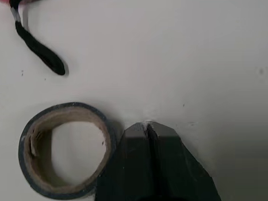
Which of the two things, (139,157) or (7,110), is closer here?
(139,157)

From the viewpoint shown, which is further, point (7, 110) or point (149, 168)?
point (7, 110)

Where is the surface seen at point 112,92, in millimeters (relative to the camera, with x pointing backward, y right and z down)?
(-112, -11, -4)

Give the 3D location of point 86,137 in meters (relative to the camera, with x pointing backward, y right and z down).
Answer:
(-0.103, -0.022, 0.017)

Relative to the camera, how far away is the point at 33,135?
0.319ft

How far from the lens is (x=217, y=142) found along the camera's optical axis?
9.9 centimetres

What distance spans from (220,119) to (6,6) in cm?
14.3

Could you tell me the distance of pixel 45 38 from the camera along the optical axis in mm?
129

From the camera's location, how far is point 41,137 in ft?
0.339

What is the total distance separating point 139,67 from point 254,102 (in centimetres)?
5.7

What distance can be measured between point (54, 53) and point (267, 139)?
0.374ft

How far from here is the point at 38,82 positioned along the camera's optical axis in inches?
4.60

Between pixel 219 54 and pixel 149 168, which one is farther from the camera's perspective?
pixel 219 54

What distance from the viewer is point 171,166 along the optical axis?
66 mm

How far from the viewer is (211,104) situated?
10.7 centimetres

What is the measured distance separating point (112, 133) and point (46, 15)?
0.088m

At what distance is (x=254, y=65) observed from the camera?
114 millimetres
